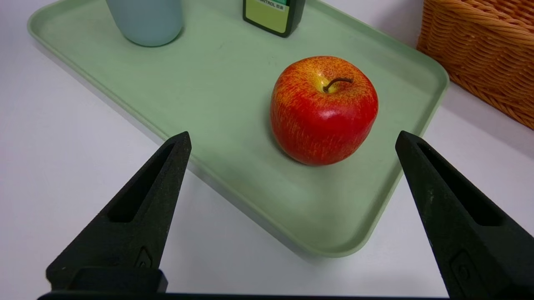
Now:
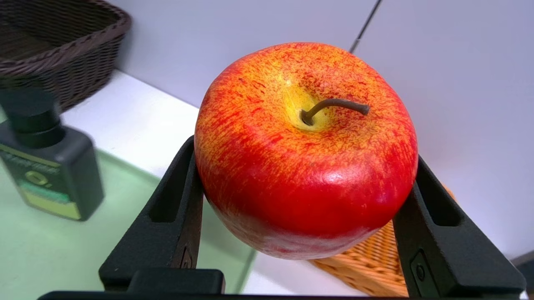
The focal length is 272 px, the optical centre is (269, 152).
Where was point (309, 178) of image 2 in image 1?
moved
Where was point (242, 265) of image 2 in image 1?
[427, 98]
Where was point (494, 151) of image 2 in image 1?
out of view
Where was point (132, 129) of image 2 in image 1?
out of view
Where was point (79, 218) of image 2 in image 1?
[283, 32]
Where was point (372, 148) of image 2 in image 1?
moved
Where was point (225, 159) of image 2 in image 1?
moved
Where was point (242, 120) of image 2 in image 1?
moved
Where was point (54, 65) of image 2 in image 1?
out of view
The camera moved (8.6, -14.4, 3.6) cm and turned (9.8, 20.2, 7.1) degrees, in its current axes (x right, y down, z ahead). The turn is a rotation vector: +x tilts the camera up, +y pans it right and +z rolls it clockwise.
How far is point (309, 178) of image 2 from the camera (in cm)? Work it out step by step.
Same point in image 1: it moved, so can't triangulate
Depth by eye ≈ 6.8 cm
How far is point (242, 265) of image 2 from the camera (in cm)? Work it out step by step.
Same point in image 1: (427, 98)
Lens distortion: small
Corrected for the turn = (427, 98) rotated by (-9.8, -20.2, -7.1) degrees = (311, 138)
Disparity in y = 138 - 265 = -127 px
Pixels from centre = 138 - 152 = -14 px
Depth = (focal length · move down - pixels from centre · move ahead) / disparity = (272 · (-14.4) - (-14) · 3.6) / (-127) = (-3916.8 - (-50.4)) / (-127) = -3866.4 / (-127) = 30.4 cm
